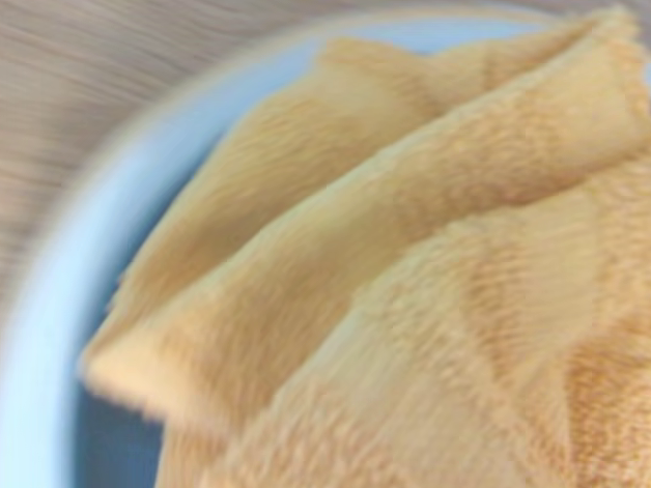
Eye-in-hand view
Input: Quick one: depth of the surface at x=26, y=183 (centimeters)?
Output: It's 18.1 cm away.
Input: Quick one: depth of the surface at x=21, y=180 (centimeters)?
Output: It's 18.1 cm away.
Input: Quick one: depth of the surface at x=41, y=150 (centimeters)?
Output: It's 18.1 cm away.
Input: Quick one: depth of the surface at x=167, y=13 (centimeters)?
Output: It's 18.9 cm away.
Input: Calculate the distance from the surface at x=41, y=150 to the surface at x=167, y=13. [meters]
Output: Estimated: 0.055 m.
